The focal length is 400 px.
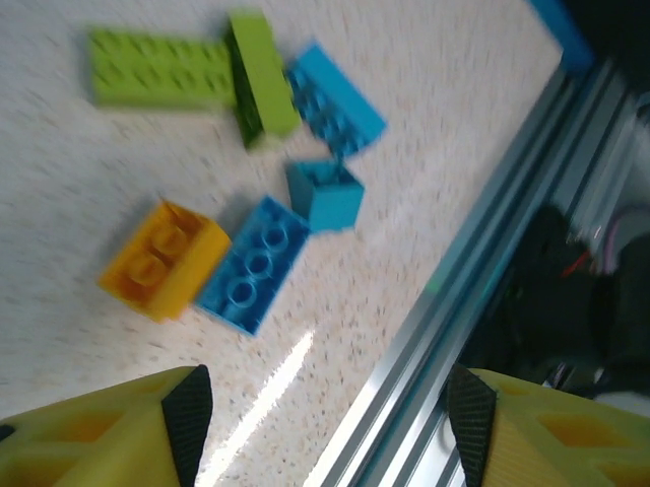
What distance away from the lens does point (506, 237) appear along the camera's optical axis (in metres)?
0.311

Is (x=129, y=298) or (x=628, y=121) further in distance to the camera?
(x=628, y=121)

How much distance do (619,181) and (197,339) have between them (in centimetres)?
42.5

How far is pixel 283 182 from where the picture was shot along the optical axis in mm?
228

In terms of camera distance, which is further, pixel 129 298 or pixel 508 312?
pixel 508 312

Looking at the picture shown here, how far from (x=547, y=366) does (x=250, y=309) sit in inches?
8.96

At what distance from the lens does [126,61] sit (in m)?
0.179

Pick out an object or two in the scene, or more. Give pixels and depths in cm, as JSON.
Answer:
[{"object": "blue brick", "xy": [252, 266], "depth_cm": 19.3}, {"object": "tabletop", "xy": [406, 122], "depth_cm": 27.8}]

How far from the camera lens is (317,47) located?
0.702ft

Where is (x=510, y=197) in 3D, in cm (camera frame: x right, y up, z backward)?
(15.3, 3.8, -32.5)

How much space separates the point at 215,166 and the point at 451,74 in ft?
0.669

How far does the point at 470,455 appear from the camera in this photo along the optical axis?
0.080m

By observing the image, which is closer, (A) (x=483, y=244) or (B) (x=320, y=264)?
(B) (x=320, y=264)

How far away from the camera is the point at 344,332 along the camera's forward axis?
233 millimetres

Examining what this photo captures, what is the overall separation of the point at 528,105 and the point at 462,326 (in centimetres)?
21.1

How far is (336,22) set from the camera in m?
0.262

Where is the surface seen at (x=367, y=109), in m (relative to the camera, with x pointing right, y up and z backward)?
(0.024, 0.076, -0.223)

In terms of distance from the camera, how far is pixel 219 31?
22.3 centimetres
